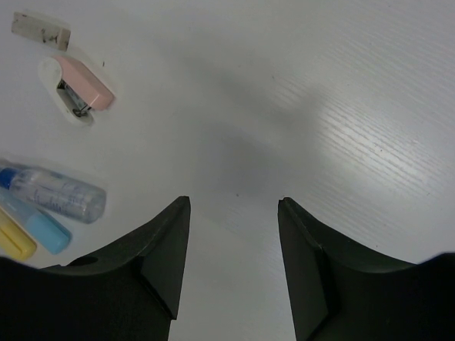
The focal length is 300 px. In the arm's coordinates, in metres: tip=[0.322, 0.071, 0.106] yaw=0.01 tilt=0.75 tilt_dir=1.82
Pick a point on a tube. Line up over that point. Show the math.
Tube: at (52, 191)
Going straight down, the gripper lands at: (264, 167)
Offset right in the image ≈ -0.203 m
Offset up in the image ≈ -0.025 m
Image right, in the arm's axes = (cos(yaw), sin(yaw)) = (cos(0.01), sin(0.01)) = (1.000, 0.010)
Image up, in the arm's axes = (-sin(yaw), cos(yaw)) = (-0.010, 1.000)
Move = offset right × image right + offset up × image up = -0.203 × (1.000, 0.010) + (-0.025) × (-0.010, 1.000) = (-0.203, -0.027) m
Target = tip + move = (0.322, 0.071) + (-0.203, -0.027) = (0.119, 0.044) m
Length of the move = √((-0.203)² + (-0.027)²) = 0.205 m
Lined up to begin with (within 0.02 m)? 0.205 ≥ 0.02, so no
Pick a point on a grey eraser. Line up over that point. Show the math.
Grey eraser: at (39, 30)
Going straight down, the gripper lands at: (264, 167)
Offset right in the image ≈ -0.214 m
Offset up in the image ≈ 0.128 m
Image right, in the arm's axes = (cos(yaw), sin(yaw)) = (cos(0.01), sin(0.01)) = (1.000, 0.010)
Image up, in the arm's axes = (-sin(yaw), cos(yaw)) = (-0.010, 1.000)
Move = offset right × image right + offset up × image up = -0.214 × (1.000, 0.010) + 0.128 × (-0.010, 1.000) = (-0.215, 0.126) m
Target = tip + move = (0.322, 0.071) + (-0.215, 0.126) = (0.107, 0.197) m
Length of the move = √((-0.215)² + 0.126²) = 0.249 m
Lined up to begin with (within 0.02 m)? 0.249 ≥ 0.02, so no
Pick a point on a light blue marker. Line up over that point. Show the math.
Light blue marker: at (35, 225)
Going straight down, the gripper lands at: (264, 167)
Offset right in the image ≈ -0.238 m
Offset up in the image ≈ -0.066 m
Image right, in the arm's axes = (cos(yaw), sin(yaw)) = (cos(0.01), sin(0.01)) = (1.000, 0.010)
Image up, in the arm's axes = (-sin(yaw), cos(yaw)) = (-0.010, 1.000)
Move = offset right × image right + offset up × image up = -0.238 × (1.000, 0.010) + (-0.066) × (-0.010, 1.000) = (-0.237, -0.068) m
Target = tip + move = (0.322, 0.071) + (-0.237, -0.068) = (0.085, 0.003) m
Length of the move = √((-0.237)² + (-0.068)²) = 0.247 m
Lined up to begin with (within 0.02 m)? 0.247 ≥ 0.02, so no
